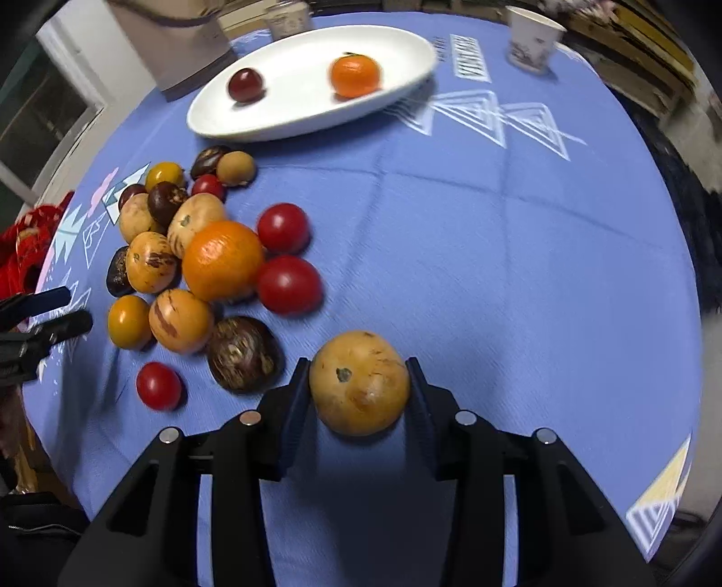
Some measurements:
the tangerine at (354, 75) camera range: 17cm
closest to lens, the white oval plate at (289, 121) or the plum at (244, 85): The white oval plate
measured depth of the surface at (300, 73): 23cm
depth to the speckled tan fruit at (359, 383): 10cm
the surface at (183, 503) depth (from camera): 5cm
